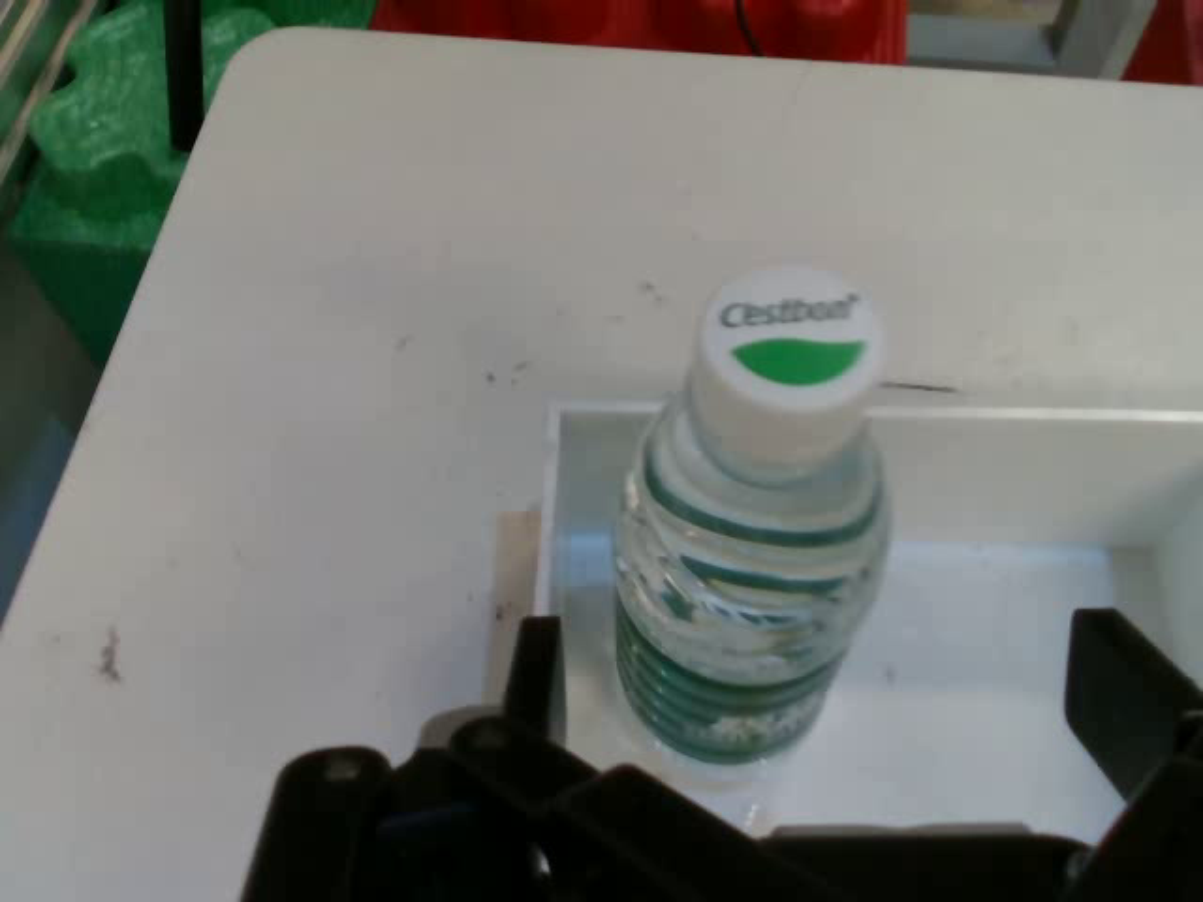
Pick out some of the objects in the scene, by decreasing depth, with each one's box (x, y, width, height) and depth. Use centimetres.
1. white plastic box: [536, 404, 667, 438], 34.8 cm
2. clear water bottle: [615, 267, 274, 496], 21.6 cm

